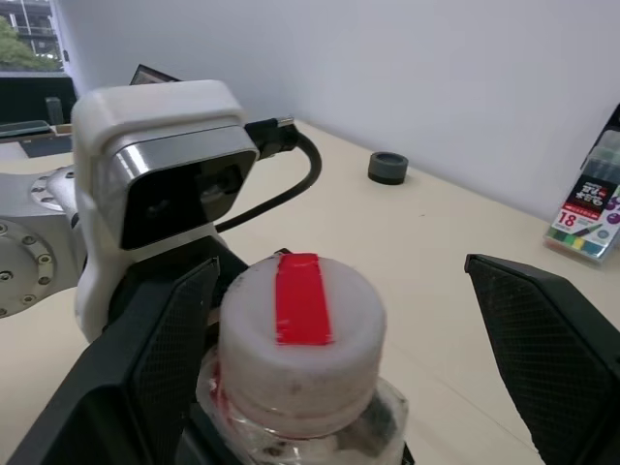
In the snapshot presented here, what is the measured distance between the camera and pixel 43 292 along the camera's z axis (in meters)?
0.181

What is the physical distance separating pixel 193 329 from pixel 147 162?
0.158 feet

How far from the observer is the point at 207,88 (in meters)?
0.121

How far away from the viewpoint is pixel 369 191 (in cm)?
60.0

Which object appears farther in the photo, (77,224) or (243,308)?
(77,224)

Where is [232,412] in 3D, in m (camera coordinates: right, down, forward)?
(-0.018, 0.046, 0.097)

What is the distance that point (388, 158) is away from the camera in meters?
0.657

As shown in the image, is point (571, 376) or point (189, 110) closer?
point (571, 376)

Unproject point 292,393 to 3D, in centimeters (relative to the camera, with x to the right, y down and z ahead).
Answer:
(-0.3, 3.5, 8.3)

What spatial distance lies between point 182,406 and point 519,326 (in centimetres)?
7.1

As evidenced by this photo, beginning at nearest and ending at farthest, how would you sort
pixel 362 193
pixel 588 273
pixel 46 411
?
1. pixel 46 411
2. pixel 588 273
3. pixel 362 193

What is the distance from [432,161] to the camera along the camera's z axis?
69.4 cm

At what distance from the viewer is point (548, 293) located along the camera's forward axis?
7.3cm

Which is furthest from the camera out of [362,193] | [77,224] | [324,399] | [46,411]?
[362,193]

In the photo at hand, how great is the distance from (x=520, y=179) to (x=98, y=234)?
62.2cm

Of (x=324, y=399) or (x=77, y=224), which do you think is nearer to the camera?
(x=324, y=399)

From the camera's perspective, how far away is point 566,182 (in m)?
0.547

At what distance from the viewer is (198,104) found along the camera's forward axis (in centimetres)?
11.5

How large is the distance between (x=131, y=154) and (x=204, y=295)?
44mm

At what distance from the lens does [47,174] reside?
0.619ft

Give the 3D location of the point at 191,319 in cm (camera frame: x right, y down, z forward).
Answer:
(-2.4, 1.8, 8.0)

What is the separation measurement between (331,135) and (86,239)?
75.1 centimetres

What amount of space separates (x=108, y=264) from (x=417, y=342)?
0.864ft
